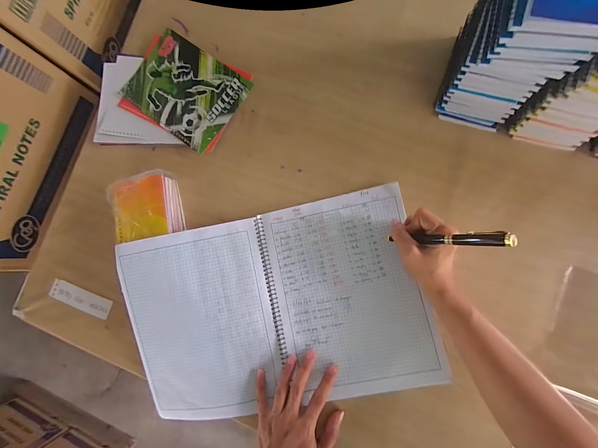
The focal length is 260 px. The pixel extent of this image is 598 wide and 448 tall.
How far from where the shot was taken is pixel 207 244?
38.2 cm

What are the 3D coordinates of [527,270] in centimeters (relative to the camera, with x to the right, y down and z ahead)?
(31.2, 6.3, 35.5)

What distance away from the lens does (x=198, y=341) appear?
14.56 inches

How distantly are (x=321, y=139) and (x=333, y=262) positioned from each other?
7.51 inches

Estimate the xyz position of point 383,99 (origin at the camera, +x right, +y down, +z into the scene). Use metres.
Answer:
(0.132, -0.194, 0.406)

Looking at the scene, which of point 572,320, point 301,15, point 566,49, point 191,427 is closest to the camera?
point 566,49

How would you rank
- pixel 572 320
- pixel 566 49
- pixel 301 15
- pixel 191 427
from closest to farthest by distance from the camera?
1. pixel 566 49
2. pixel 572 320
3. pixel 301 15
4. pixel 191 427

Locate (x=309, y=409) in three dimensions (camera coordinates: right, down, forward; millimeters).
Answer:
(13, 240, 336)

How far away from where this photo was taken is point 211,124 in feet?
1.408

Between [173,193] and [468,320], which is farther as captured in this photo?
[173,193]

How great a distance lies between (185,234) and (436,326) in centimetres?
37.5

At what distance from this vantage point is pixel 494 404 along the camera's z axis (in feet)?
0.932

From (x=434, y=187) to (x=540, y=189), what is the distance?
145 mm

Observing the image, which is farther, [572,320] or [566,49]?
[572,320]

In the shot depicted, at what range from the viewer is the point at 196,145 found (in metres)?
0.425

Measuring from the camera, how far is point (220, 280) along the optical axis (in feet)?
1.236

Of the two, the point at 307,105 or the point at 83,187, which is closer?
the point at 307,105

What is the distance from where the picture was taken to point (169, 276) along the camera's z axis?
1.218 ft

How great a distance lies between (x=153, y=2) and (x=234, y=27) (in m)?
0.181

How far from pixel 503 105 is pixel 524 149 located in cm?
7.9

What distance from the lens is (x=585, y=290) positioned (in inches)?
13.51

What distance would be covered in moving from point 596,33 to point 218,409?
1.938ft

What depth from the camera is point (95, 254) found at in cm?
49.0
